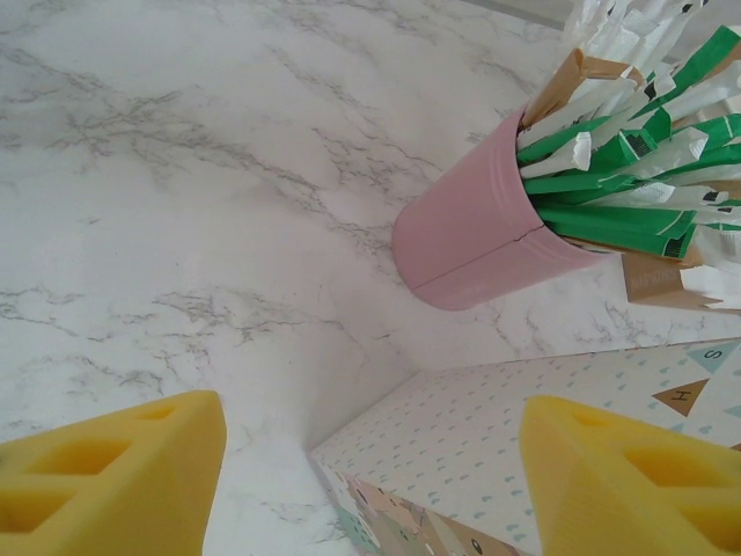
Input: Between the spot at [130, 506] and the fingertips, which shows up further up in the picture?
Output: In the picture, the fingertips appear further up.
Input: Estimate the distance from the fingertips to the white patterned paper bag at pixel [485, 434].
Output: Around 11.2 centimetres, I'd say.
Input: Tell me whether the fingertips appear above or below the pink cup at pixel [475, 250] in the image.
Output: In the image, the fingertips are below the pink cup at pixel [475, 250].
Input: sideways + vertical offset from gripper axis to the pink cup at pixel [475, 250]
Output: The gripper should go 6.2 centimetres to the right and 5.0 centimetres down.
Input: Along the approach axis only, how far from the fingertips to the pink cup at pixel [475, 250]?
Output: Close to 18.6 centimetres.
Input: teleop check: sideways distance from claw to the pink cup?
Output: For the pink cup: 6.2 centimetres to the right.
